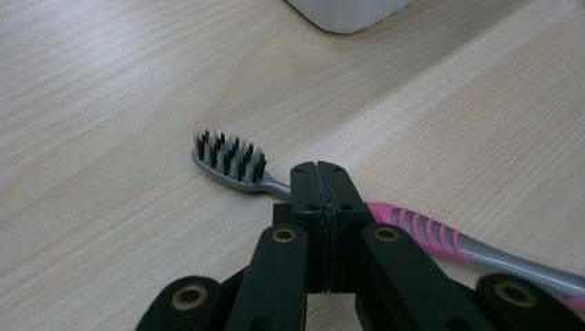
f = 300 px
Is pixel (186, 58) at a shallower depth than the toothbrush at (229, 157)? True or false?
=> false
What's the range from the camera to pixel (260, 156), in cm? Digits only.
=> 11.7
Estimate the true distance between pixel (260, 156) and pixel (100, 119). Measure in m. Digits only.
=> 0.077
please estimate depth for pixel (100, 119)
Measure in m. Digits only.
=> 0.133
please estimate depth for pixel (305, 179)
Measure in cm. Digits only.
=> 9.1
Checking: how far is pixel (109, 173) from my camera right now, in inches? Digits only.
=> 4.8
